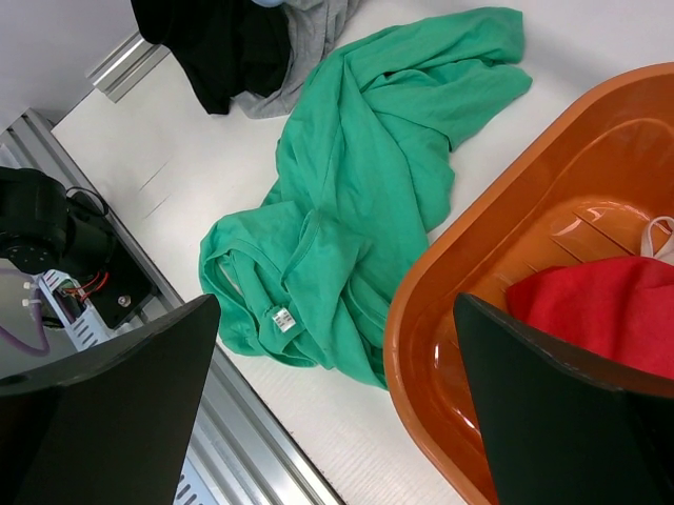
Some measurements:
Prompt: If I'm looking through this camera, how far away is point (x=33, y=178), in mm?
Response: around 382 millimetres

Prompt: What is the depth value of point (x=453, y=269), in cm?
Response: around 27.7 centimetres

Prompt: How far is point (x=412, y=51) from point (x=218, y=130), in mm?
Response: around 254 millimetres

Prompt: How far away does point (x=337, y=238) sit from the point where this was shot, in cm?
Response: around 36.6 centimetres

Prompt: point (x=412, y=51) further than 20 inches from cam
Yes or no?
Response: no

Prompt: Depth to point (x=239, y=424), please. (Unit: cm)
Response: around 40.0 centimetres

